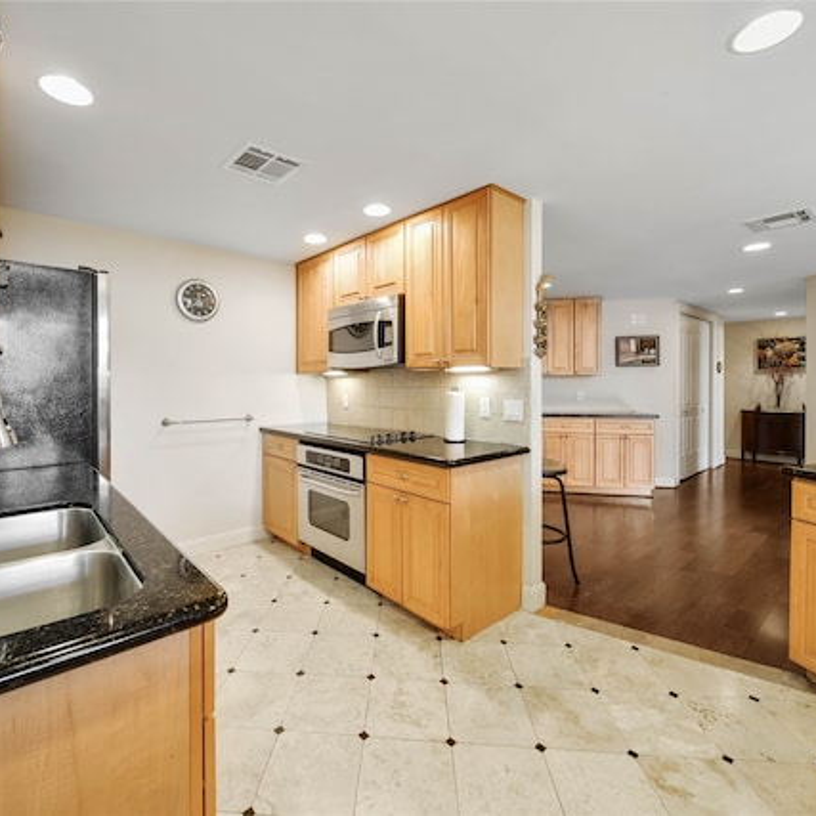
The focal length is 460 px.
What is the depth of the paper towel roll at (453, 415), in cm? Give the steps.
Endpoints: (455, 387), (454, 443)
True size: about 32.8 cm
Size in the image = sqrt((455 - 454)^2 + (443 - 387)^2) = 56 px
Depth = focal length * true size / size in the image = 460 * 32.8 / 56 = 269.4 cm
